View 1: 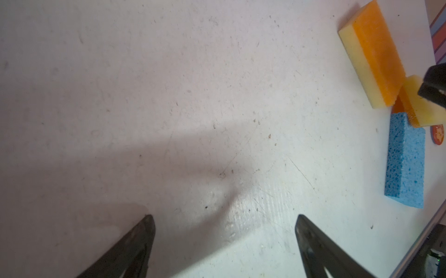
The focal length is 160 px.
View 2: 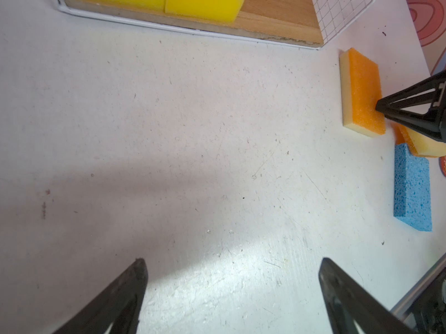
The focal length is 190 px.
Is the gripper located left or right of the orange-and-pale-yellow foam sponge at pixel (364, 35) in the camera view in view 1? Left
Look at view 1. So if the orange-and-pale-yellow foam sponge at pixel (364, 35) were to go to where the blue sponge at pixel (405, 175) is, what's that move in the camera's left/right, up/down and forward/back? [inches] Right by 3.2 inches, down by 6.5 inches, forward by 1.1 inches
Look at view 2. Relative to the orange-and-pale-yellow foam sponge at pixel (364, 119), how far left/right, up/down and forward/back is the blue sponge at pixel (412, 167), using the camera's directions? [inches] Right by 4.3 inches, down by 2.6 inches, forward by 1.6 inches
